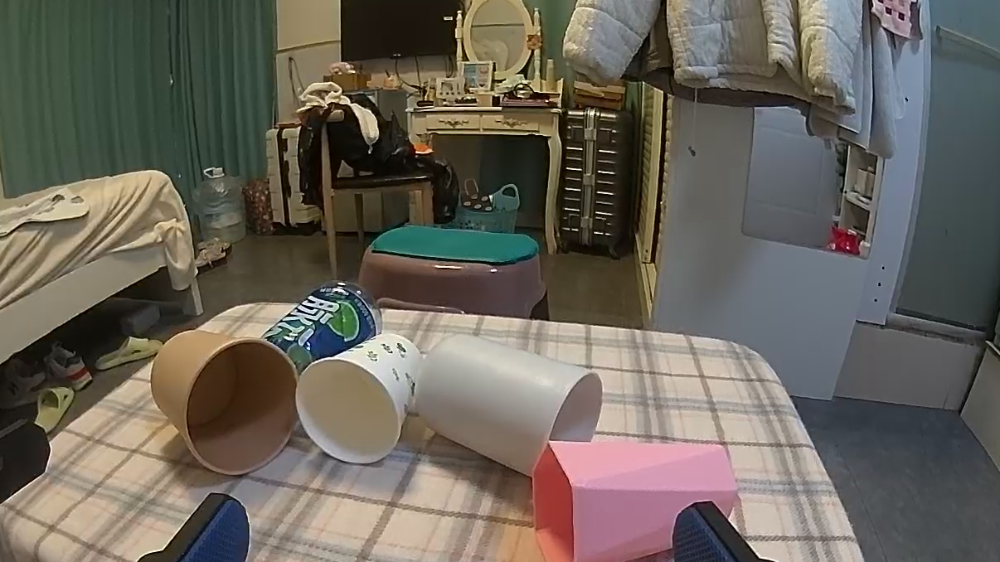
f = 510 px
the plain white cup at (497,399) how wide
roughly 67 millimetres
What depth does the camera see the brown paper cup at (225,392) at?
roughly 363 millimetres
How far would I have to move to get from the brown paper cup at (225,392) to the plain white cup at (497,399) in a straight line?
roughly 215 millimetres
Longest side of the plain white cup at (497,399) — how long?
roughly 114 millimetres
